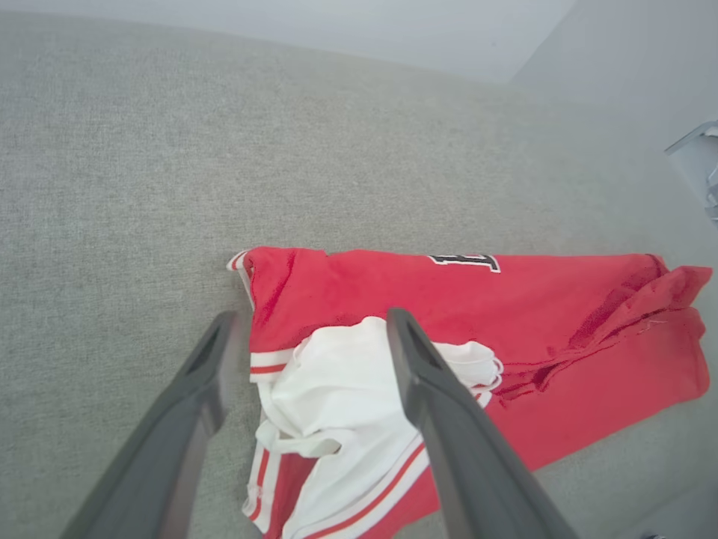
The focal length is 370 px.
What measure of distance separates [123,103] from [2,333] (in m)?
0.181

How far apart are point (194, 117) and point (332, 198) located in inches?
4.96

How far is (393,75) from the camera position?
386 mm

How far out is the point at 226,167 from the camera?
260 millimetres

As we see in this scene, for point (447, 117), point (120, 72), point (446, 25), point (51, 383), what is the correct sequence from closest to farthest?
point (51, 383), point (120, 72), point (447, 117), point (446, 25)

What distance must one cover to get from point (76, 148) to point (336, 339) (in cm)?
22.0

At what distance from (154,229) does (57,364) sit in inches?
3.66

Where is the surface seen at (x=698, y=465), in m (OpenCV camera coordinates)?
(0.295, 0.171, 0.339)

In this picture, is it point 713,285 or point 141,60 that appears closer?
point 141,60

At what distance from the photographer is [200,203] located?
24.1 cm

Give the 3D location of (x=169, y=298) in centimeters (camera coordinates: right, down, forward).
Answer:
(-11.3, 1.7, 21.0)

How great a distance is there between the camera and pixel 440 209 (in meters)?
0.317

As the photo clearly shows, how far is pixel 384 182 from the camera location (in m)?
0.307

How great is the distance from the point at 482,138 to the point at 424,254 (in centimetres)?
17.6

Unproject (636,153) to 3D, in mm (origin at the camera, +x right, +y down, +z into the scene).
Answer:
(380, -159, 529)

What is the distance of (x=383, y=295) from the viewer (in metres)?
0.251

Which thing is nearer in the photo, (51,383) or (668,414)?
(51,383)

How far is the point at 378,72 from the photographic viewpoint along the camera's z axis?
0.378 metres

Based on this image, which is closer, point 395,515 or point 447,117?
point 395,515

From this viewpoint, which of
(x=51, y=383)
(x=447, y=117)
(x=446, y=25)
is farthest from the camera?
(x=446, y=25)

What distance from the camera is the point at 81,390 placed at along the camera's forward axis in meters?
0.178

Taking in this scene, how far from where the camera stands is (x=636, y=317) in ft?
1.172

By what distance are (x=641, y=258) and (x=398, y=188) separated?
0.863 ft
